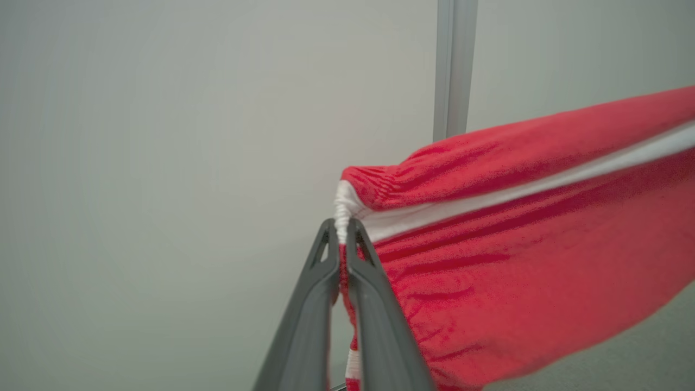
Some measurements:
What distance separates the surface at (176, 109) from the camera? Reply in plain English.
Estimated at 29.2 centimetres.
Find the difference in distance from the camera, the surface at (92, 243) versus the surface at (124, 61). Reply in plain English.
My estimate is 4.8 centimetres.
Depth of the surface at (272, 70) from the viewer? Reply in plain English.
Its depth is about 31.5 centimetres.
